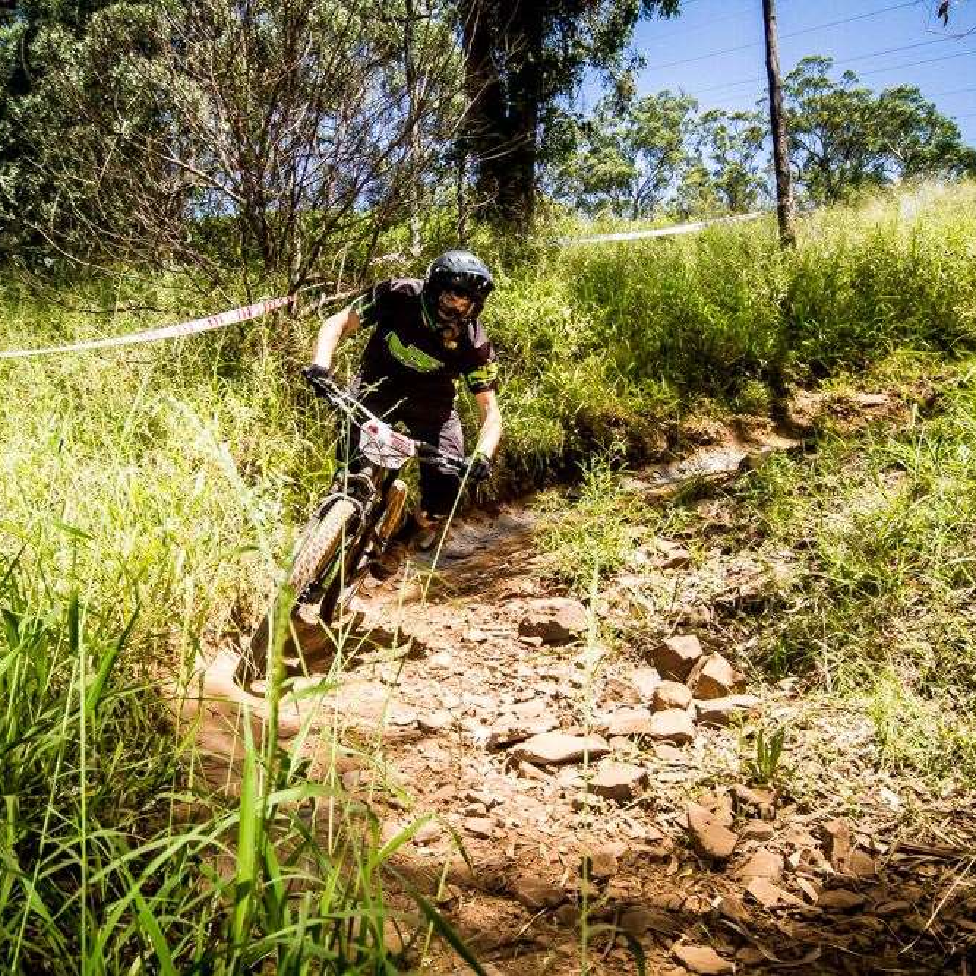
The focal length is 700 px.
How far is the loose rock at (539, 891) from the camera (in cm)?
175.2
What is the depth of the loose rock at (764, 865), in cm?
183.8
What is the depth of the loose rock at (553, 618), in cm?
328.7
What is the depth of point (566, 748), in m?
2.318
